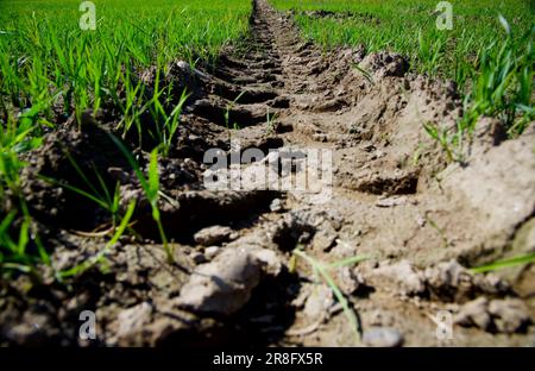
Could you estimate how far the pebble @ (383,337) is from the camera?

approximately 0.375m

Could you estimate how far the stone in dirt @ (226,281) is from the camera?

approximately 0.408m

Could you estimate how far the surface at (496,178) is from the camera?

approximately 0.448m

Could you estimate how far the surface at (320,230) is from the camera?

approximately 0.532m

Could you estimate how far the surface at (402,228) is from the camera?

approximately 0.501m

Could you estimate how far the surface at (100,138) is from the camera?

approximately 0.550m

